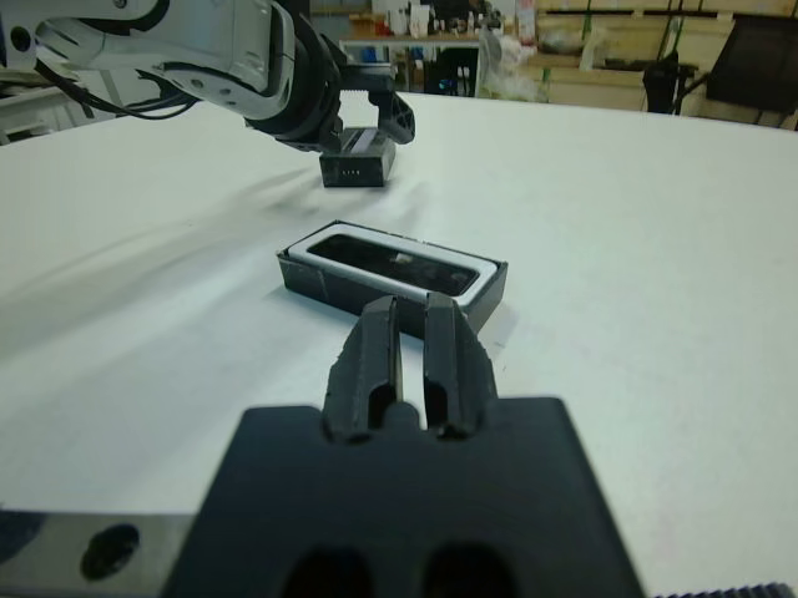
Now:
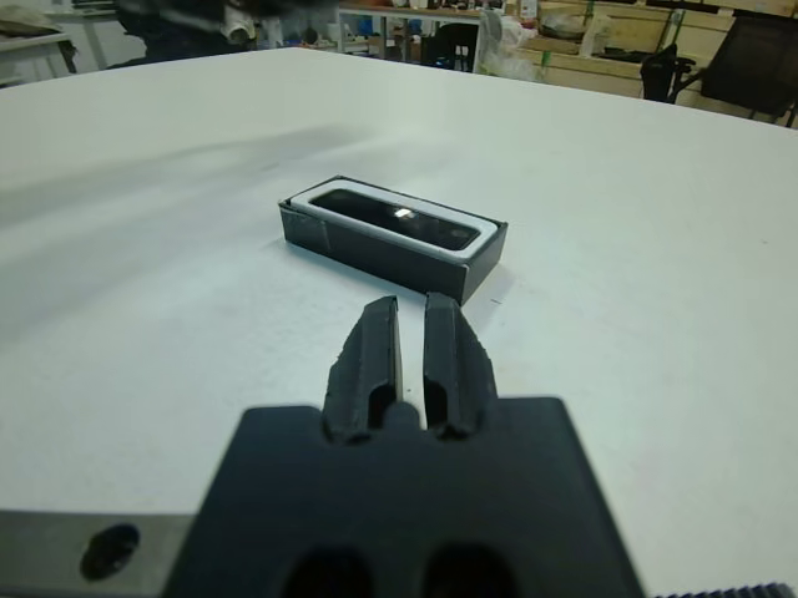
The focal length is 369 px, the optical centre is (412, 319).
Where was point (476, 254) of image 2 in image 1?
[476, 299]
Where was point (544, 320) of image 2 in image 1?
[549, 363]
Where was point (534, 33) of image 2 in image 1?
[533, 50]
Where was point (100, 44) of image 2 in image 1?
[116, 89]
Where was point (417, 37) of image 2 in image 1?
[419, 63]
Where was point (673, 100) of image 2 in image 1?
[678, 106]
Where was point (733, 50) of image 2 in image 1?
[736, 53]
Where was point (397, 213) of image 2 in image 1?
[395, 258]
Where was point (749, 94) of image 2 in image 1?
[756, 95]
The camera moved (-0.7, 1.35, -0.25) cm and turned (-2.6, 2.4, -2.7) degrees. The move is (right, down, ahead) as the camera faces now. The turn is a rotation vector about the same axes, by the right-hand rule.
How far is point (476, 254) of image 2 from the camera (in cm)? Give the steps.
Match in image 1: (476, 299)
Lens distortion: small
With the camera's turn undone = (476, 299) rotated by (2.6, -2.4, 2.7) degrees = (462, 285)
Parallax in y = 285 - 254 = 31 px
Pixels from centre = 285 - 319 = -34 px
Depth = (focal length * move down - pixels from centre * move ahead) / parallax = (369 * 1.35 - (-34) * (-0.25)) / 31 = (498.15 - 8.5) / 31 = 489.65 / 31 = 15.8 cm
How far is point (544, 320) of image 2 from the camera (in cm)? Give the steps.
Match in image 1: (549, 363)
Lens distortion: small
With the camera's turn undone = (549, 363) rotated by (2.6, -2.4, 2.7) degrees = (529, 352)
Parallax in y = 352 - 320 = 32 px
Pixels from centre = 352 - 319 = 33 px
Depth = (focal length * move down - pixels from centre * move ahead) / parallax = (369 * 1.35 - 33 * (-0.25)) / 32 = (498.15 - (-8.25)) / 32 = 506.4 / 32 = 15.8 cm
